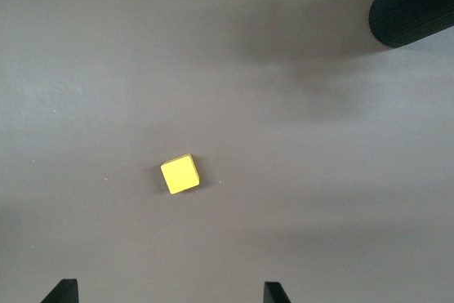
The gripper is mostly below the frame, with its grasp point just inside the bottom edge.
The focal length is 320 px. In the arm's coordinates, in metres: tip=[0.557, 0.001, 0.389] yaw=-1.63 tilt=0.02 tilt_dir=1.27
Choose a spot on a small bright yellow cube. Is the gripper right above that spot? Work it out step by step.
Small bright yellow cube: pixel (180, 175)
Where the gripper would land: (190, 188)
Error right in the picture ≈ -0.015 m
Error up in the picture ≈ 0.022 m
Picture right, in the arm's axes = (cos(yaw), sin(yaw)) = (cos(-1.63), sin(-1.63)) = (-0.059, -0.998)
Picture up, in the arm's axes = (-sin(yaw), cos(yaw)) = (0.998, -0.059)
Move = error right × picture right + error up × picture up = -0.015 × (-0.059, -0.998) + 0.022 × (0.998, -0.059) = (0.023, 0.014) m
Goal = tip + move = (0.557, 0.001) + (0.023, 0.014) = (0.580, 0.015) m
Distance to move = √(0.023² + 0.014²) = 0.027 m
Lined up (within 0.02 m)? 0.027 ≥ 0.02, so no
